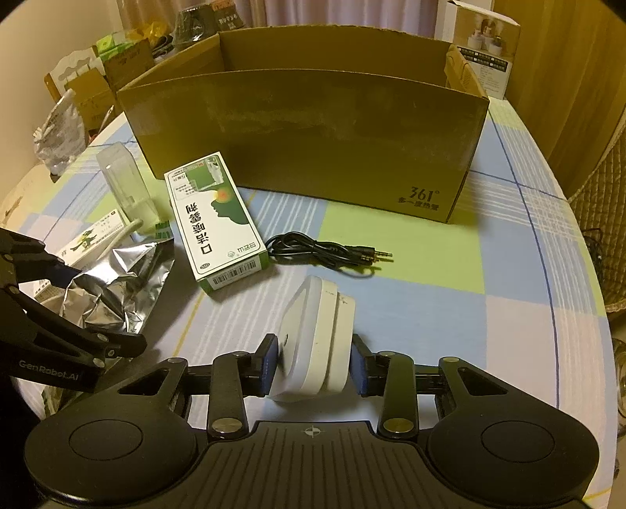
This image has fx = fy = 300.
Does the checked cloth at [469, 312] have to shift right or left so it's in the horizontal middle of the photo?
Left
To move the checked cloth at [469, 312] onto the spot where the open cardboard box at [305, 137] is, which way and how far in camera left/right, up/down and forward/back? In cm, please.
12.6 cm to the left, then 13.3 cm up, then 0.7 cm forward
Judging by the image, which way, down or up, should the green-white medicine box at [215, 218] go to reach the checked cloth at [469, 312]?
Down
